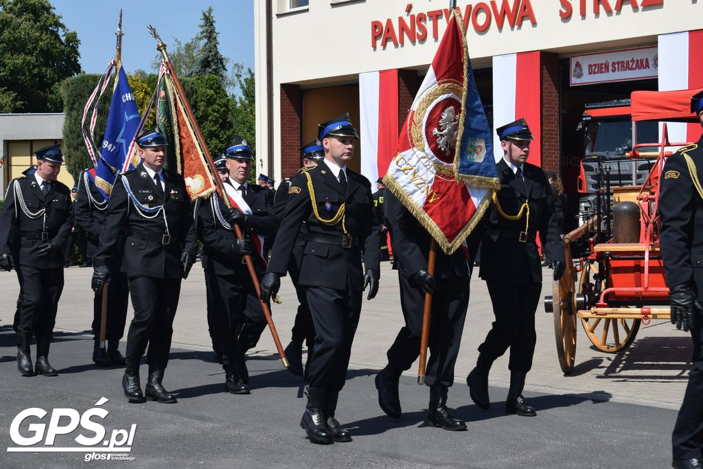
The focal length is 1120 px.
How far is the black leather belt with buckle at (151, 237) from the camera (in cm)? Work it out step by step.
Edges: (127, 235), (175, 239)
Physical size ≈ 35.2 cm
Apparent size = √((175 - 127)² + (239 - 235)²) = 48 px
Distance = focal length · physical size / apparent size = 1120 · 35.2 / 48 = 821.3 cm
